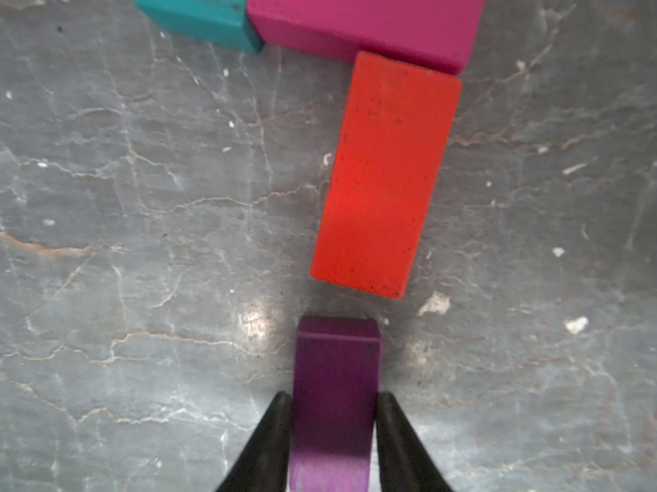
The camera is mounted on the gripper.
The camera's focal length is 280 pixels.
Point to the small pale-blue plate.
no small pale-blue plate in this image
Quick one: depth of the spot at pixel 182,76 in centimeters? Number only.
9.1
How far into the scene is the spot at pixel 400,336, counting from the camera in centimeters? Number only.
10.2
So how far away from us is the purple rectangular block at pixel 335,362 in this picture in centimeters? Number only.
8.6
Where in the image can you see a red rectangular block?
384,174
